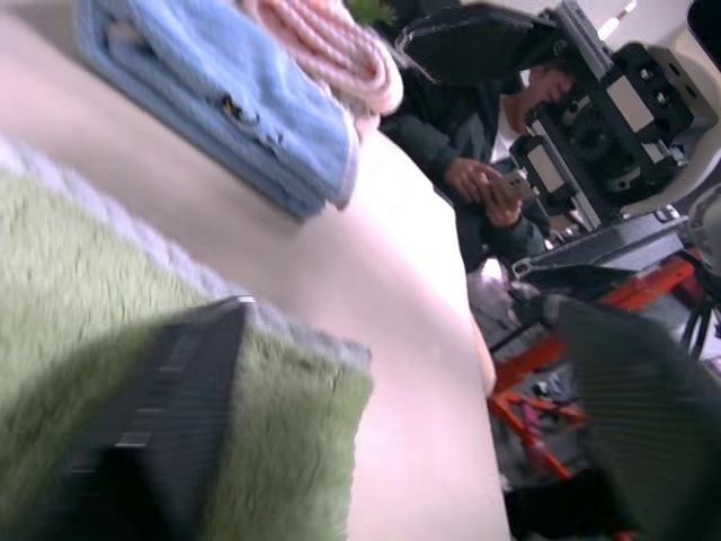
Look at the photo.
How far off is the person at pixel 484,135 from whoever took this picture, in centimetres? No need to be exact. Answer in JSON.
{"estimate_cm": 113}

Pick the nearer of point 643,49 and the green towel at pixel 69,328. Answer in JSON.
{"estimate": "green towel at pixel 69,328"}

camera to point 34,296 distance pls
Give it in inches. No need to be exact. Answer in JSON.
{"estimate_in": 3}

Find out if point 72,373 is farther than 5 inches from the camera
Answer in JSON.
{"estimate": false}

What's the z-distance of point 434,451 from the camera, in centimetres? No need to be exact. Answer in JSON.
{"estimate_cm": 20}

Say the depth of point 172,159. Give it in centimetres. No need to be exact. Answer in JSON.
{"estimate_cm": 21}

